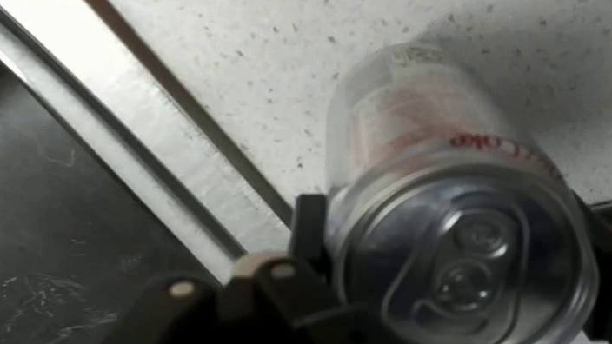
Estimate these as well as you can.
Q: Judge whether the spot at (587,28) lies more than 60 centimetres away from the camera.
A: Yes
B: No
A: B
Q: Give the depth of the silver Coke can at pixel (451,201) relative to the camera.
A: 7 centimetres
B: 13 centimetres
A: B
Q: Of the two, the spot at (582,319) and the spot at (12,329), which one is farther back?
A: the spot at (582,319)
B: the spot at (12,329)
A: B
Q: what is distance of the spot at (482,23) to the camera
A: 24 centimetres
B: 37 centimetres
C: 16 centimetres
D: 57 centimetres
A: A
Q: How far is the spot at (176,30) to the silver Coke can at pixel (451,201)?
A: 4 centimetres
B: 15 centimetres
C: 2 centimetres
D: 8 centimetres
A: B
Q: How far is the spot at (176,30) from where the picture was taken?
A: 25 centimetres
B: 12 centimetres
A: A
